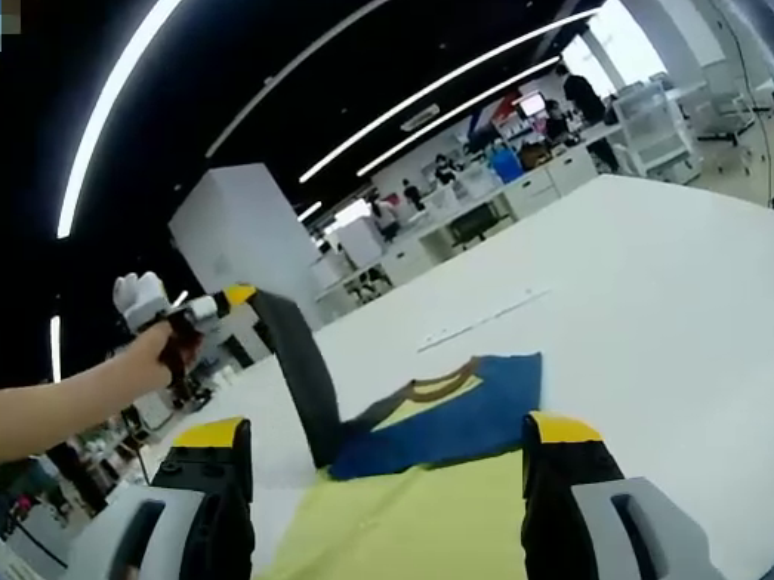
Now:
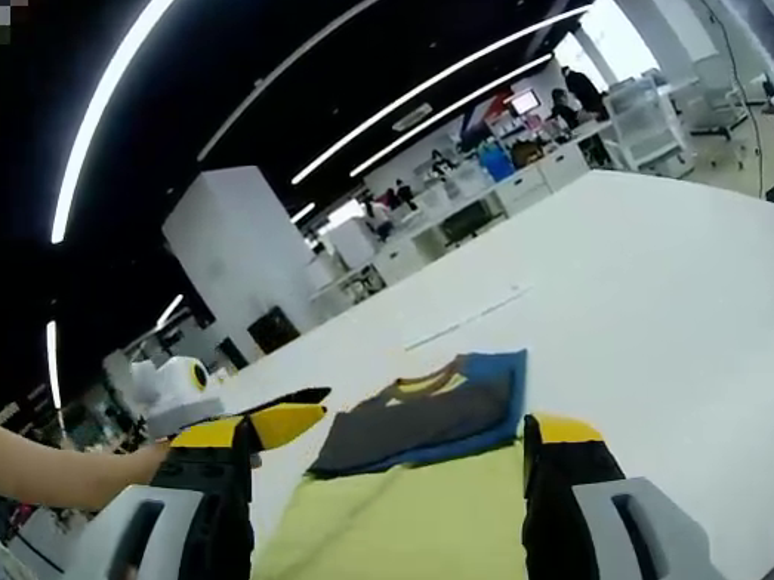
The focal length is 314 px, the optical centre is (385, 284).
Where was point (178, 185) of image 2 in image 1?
[186, 182]
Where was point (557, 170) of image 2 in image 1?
[565, 174]
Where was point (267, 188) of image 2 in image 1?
[274, 186]
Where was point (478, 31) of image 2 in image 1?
[487, 33]
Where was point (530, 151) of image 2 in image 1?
[539, 153]
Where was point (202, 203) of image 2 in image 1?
[208, 200]
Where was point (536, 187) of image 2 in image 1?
[544, 189]
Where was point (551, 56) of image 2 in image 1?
[559, 59]
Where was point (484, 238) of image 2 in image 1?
[494, 241]
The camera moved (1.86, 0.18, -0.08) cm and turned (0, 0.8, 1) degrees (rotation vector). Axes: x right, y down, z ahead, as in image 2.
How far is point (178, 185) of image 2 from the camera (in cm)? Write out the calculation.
Same point in image 1: (186, 182)
Lens distortion: too large to triangulate
Depth ≈ 283.3 cm
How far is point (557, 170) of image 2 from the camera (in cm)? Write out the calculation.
Same point in image 1: (565, 174)
Lens distortion: too large to triangulate
Depth ≈ 202.6 cm
